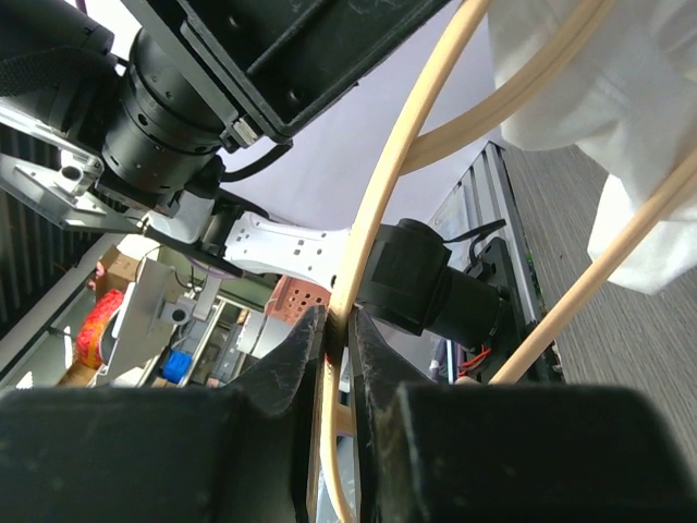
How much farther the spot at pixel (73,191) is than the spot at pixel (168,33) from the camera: 0.560 m.
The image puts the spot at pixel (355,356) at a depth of 0.099 m.
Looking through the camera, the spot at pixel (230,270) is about 0.506 m away.
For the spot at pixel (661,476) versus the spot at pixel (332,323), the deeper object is the spot at pixel (332,323).
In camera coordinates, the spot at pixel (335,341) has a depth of 0.128 m.
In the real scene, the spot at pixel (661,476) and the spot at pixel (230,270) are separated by 0.501 m, point to point.
